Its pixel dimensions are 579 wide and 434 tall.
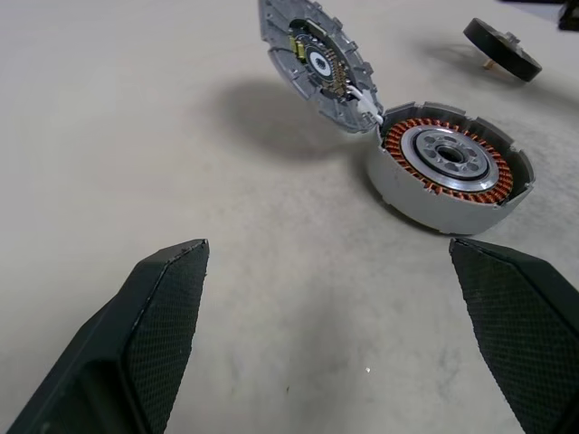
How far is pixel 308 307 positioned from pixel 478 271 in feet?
0.26

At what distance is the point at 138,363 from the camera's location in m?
0.06

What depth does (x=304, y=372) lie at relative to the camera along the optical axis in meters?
0.14

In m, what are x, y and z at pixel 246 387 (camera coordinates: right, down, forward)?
(-0.016, 0.061, 0.127)

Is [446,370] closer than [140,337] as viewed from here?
No

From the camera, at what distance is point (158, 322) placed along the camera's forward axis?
0.07 meters

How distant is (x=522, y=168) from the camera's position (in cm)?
20.7

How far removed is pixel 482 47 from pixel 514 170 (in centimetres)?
17.5

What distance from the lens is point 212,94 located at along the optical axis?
0.24m

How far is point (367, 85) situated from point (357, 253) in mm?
105

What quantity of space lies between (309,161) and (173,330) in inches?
6.18

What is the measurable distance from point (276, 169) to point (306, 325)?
0.310ft

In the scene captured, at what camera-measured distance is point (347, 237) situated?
183 millimetres

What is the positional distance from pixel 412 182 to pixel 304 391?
0.357 ft

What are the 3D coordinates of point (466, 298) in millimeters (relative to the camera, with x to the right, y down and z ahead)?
(47, 21, 95)

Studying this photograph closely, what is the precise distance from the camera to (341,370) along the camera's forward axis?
0.14 m

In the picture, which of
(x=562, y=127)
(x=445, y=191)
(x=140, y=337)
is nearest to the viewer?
(x=140, y=337)

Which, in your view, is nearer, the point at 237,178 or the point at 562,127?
the point at 237,178

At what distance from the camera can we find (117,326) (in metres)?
0.06

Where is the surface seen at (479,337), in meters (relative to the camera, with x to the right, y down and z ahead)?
(0.047, 0.030, 0.088)

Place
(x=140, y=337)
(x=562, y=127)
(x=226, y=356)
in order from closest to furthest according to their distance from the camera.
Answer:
1. (x=140, y=337)
2. (x=226, y=356)
3. (x=562, y=127)

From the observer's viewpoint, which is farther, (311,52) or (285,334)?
(311,52)

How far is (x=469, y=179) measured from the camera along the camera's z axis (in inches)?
7.50
